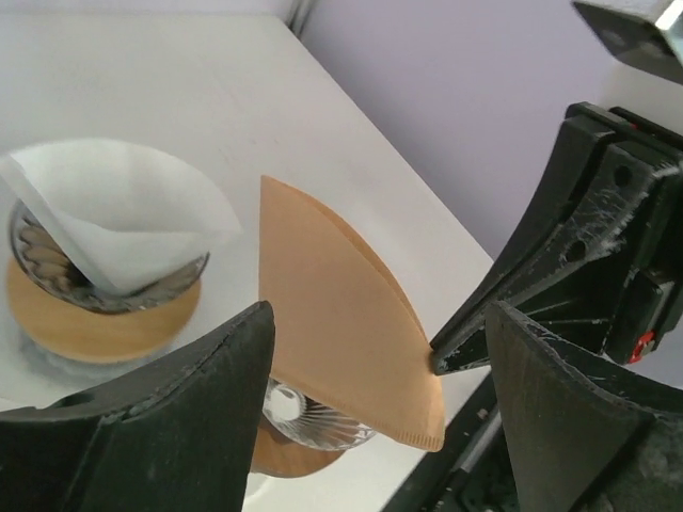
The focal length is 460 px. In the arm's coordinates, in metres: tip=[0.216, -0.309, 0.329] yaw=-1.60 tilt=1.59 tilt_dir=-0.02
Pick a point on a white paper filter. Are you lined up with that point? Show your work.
White paper filter: pixel (134, 213)
Where the gripper would land if it went straight down: (180, 507)
Gap right in the image ≈ -0.099 m
Gap up in the image ≈ 0.142 m
Image right, in the arm's axes = (cos(yaw), sin(yaw)) = (cos(-1.60), sin(-1.60)) = (-0.029, -1.000)
Image up, in the arm's axes = (-sin(yaw), cos(yaw)) = (1.000, -0.029)
Move = gap right · image right + gap up · image up = -0.099 · (-0.029, -1.000) + 0.142 · (1.000, -0.029) = (0.145, 0.095) m
New position = tip + move = (0.216, -0.309) + (0.145, 0.095) = (0.361, -0.214) m
Distance to move = √(0.145² + 0.095²) = 0.173 m
Lined up (within 0.02 m)? 0.173 ≥ 0.02, so no
